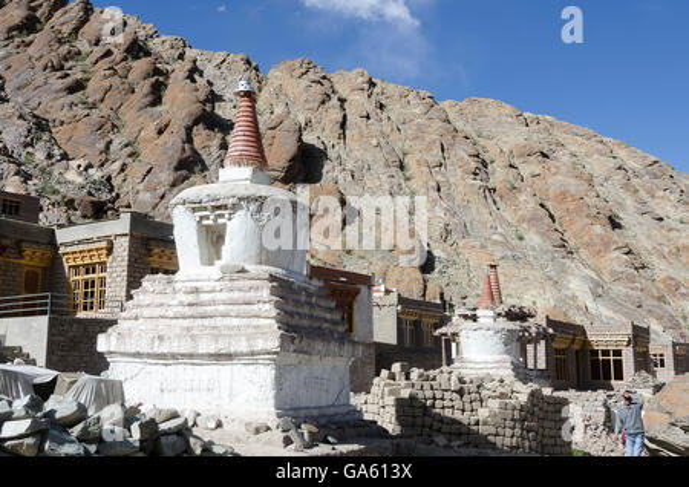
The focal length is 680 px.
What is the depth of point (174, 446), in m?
7.50
